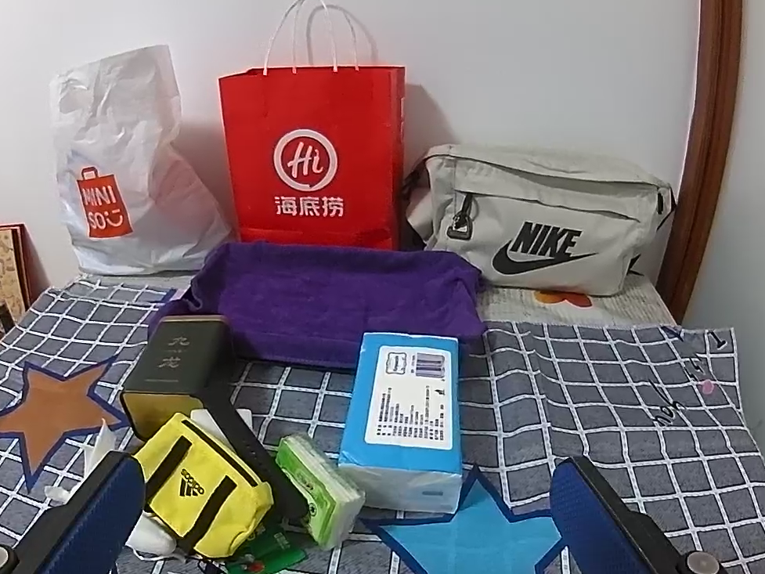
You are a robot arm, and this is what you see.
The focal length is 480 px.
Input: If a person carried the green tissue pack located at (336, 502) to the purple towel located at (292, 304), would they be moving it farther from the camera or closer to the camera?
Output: farther
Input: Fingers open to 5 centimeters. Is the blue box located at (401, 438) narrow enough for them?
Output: no
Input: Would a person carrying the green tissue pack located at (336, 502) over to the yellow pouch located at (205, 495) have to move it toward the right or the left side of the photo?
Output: left
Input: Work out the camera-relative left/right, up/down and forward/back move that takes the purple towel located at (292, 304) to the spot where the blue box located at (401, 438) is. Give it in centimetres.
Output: right 10.9 centimeters; down 10.6 centimeters; back 25.7 centimeters
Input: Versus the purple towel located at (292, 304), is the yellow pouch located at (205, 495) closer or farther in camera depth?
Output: closer
